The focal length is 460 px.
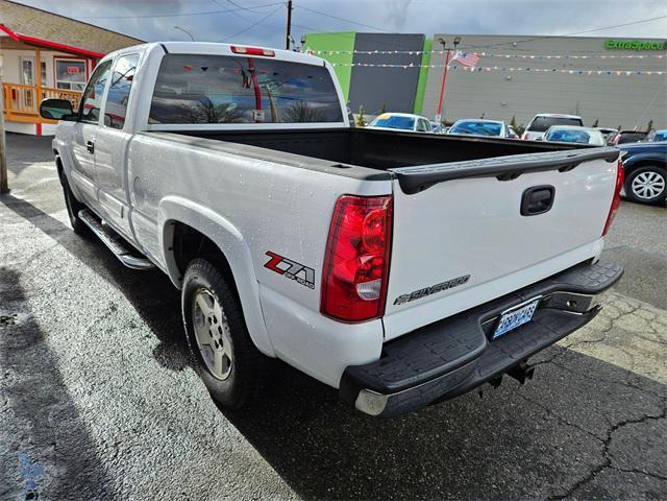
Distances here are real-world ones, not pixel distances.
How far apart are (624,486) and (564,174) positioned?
152 cm

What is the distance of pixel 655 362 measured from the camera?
3.36m

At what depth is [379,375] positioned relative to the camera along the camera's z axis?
169 cm

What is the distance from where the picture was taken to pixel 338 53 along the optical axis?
140 ft

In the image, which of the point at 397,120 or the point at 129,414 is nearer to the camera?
the point at 129,414

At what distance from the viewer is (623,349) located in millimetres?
3543

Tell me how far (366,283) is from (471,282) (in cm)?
63

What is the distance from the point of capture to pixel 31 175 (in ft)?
30.1

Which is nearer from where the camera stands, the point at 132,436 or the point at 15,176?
the point at 132,436

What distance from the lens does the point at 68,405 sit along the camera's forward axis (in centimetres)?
258

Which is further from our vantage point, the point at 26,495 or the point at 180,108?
the point at 180,108

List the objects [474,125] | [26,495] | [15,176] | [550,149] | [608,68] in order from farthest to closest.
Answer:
[608,68] > [474,125] > [15,176] > [550,149] > [26,495]

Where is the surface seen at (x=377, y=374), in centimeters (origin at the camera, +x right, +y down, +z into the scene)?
(16, 45, 170)

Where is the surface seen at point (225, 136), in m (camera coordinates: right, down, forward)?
(-0.80, -0.85, 3.46)

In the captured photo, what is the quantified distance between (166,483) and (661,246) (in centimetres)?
716

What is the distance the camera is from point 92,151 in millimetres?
4000

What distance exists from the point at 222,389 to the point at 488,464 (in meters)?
1.42

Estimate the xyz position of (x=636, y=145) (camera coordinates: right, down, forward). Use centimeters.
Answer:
(631, -218, 970)

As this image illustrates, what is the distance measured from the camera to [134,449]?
7.54 ft

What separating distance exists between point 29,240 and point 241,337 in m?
4.33

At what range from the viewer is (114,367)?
2.96 m

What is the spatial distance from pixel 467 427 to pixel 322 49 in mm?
48020

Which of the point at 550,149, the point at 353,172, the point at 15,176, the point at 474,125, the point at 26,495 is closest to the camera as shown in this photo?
the point at 353,172
